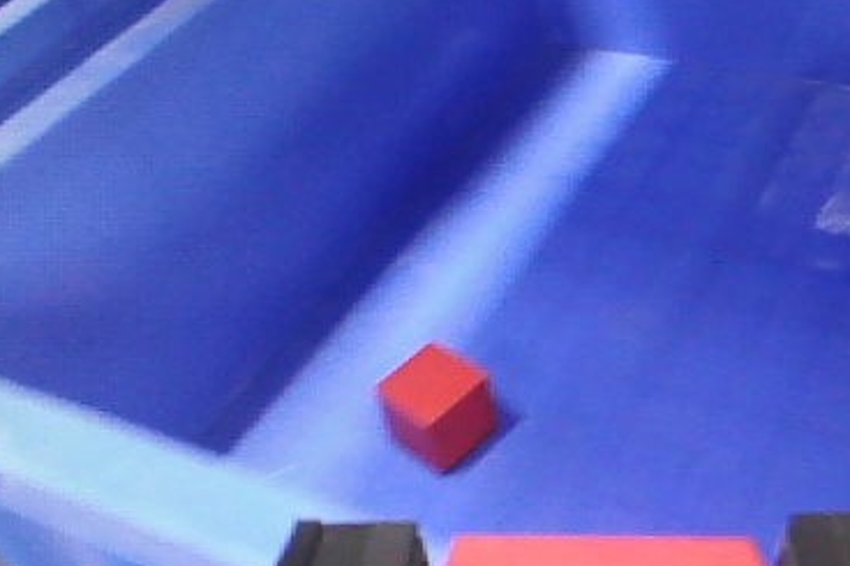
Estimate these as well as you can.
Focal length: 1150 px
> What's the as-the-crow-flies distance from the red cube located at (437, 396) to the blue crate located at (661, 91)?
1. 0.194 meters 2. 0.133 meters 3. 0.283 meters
3.
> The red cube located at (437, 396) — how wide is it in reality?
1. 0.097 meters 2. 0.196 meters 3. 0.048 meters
3.
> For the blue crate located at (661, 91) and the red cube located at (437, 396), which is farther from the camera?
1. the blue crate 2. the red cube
1.
